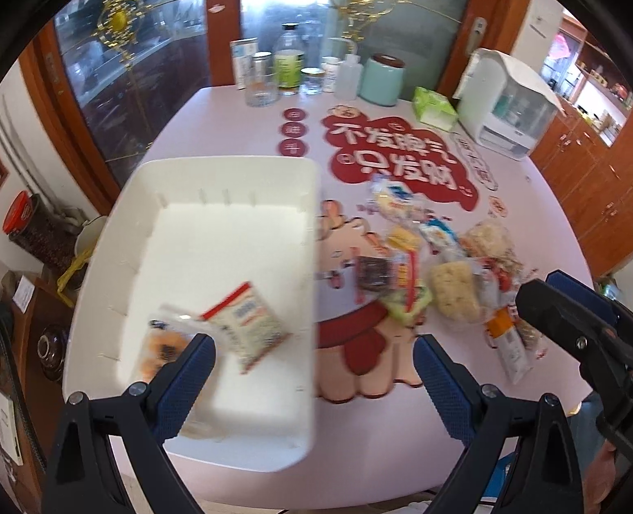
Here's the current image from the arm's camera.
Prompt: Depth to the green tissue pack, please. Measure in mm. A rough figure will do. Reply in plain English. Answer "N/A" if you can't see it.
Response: 499 mm from the camera.

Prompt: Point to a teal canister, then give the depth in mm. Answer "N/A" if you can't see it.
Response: [382, 80], 492 mm

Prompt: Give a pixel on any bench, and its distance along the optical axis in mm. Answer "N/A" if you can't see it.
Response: N/A

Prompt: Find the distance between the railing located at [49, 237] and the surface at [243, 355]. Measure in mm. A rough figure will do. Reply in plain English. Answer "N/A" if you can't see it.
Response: N/A

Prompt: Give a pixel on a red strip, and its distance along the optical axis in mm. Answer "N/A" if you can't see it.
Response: [226, 301], 261 mm

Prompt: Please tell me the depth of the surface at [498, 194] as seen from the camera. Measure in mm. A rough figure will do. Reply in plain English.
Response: It's 445 mm away.

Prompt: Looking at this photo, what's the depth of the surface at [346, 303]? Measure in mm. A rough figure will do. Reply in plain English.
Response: Approximately 288 mm.

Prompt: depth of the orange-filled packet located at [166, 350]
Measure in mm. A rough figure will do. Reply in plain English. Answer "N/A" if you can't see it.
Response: Roughly 194 mm from the viewpoint.

